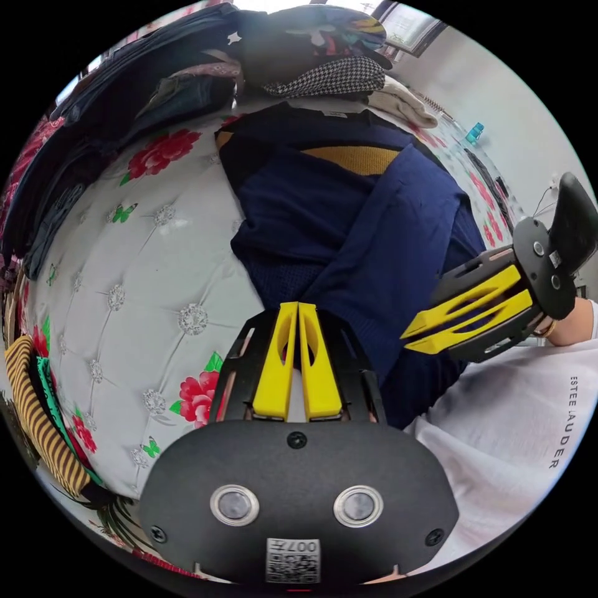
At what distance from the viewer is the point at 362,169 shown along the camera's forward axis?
23.4cm

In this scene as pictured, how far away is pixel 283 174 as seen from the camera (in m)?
0.20

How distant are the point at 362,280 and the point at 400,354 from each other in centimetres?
10.8

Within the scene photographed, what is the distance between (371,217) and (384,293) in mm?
99

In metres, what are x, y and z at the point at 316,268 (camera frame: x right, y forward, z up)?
(0.017, 0.194, 0.039)

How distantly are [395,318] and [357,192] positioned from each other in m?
0.18

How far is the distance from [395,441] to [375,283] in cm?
18.9

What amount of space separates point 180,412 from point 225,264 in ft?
0.61

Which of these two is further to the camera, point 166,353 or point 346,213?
point 346,213

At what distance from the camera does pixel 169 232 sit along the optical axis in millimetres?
176

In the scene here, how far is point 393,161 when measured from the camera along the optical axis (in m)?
0.24

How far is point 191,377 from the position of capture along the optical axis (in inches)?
6.49

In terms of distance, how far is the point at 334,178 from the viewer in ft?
0.69

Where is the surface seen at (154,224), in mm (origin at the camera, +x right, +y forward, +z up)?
(-198, 173, 107)

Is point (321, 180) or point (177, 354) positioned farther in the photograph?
point (321, 180)

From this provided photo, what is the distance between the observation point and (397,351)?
0.20 m

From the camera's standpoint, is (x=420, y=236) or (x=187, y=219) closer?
(x=187, y=219)

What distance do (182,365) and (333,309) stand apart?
0.605 feet

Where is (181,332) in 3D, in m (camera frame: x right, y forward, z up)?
(-0.134, 0.169, -0.033)

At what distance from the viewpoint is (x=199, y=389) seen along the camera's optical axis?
0.540 feet

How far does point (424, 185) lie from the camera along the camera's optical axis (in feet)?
0.85
